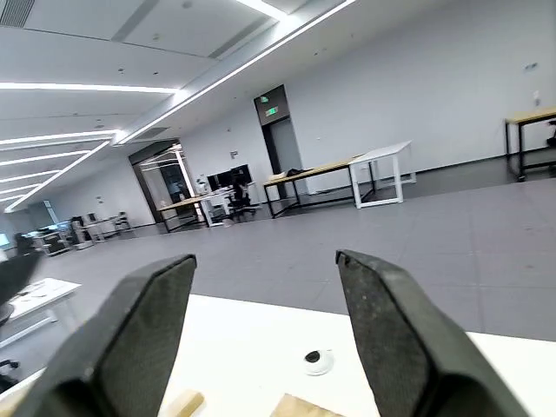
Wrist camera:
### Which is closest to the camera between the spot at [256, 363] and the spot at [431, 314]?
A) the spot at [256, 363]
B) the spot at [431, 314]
B)

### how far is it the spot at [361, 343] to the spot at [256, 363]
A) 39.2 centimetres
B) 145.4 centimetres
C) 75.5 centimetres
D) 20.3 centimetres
A)

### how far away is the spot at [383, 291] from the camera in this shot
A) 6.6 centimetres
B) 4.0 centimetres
A)

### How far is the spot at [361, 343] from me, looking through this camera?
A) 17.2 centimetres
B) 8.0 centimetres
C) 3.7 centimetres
B)

